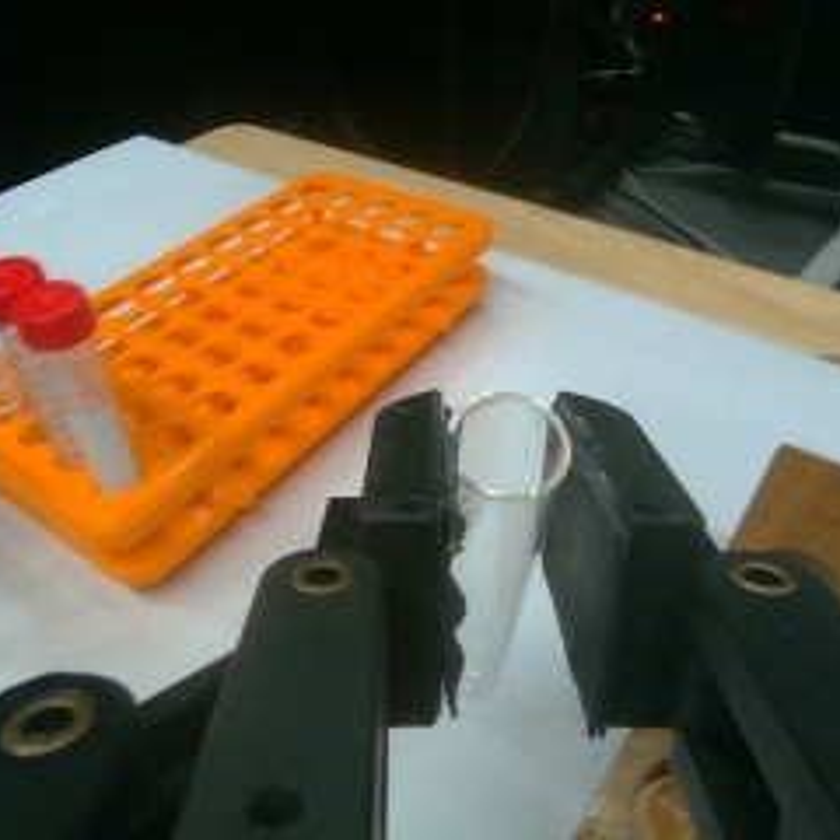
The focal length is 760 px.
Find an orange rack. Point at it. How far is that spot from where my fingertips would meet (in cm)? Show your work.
Where the fingertips would meet: at (482, 463), depth ≈ 11.2 cm
Orange rack: at (267, 323), depth ≈ 32.6 cm
Forward = object depth − fingertip depth = 32.6 − 11.2 = 21.4 cm
Right of the fingertips ≈ -7.5 cm
Down from the fingertips ≈ -4.7 cm
Distance = √(forward² + right² + down²) = √(21.4² + (-7.5)² + (-4.7)²) = 23.2 cm
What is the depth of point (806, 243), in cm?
161.8
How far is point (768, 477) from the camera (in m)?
0.194
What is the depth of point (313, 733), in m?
0.053
